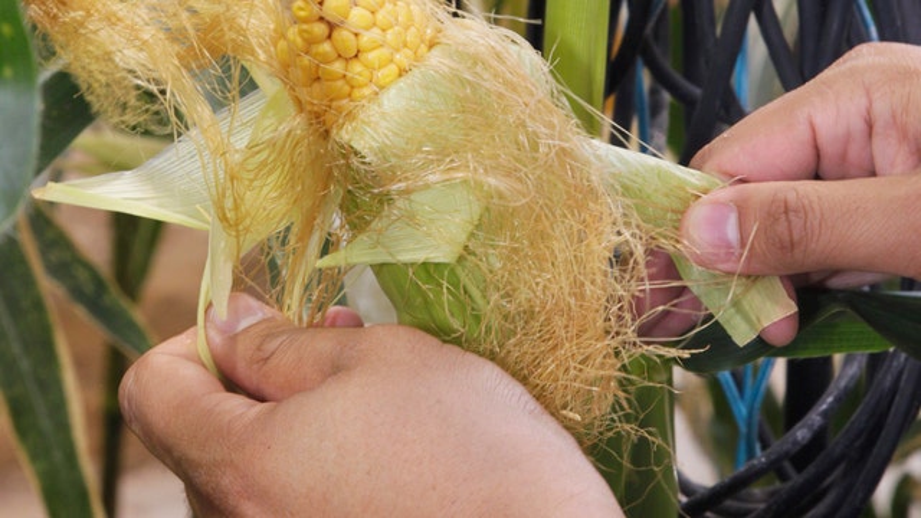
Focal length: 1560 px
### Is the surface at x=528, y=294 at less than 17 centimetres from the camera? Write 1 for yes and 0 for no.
0

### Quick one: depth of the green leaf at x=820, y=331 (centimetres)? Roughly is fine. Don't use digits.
forty-four centimetres

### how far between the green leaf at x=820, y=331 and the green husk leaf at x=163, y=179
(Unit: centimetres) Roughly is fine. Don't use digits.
nineteen centimetres

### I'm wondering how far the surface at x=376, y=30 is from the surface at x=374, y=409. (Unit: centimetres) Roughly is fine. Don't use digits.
nine centimetres

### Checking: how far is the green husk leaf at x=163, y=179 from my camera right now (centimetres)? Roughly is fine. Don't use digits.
thirty-nine centimetres

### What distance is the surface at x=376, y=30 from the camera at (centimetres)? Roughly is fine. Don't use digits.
thirty-five centimetres

